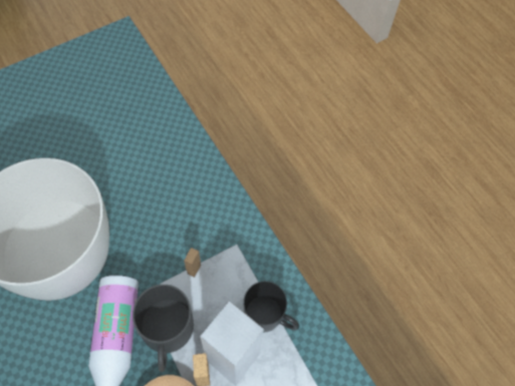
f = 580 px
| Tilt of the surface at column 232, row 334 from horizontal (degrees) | 0° |
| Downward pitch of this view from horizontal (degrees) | 64° |
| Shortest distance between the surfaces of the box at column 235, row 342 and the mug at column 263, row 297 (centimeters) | 2.2 cm |
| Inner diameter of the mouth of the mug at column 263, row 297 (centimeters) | 7.4 cm |
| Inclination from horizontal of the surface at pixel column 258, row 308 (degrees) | 0° |
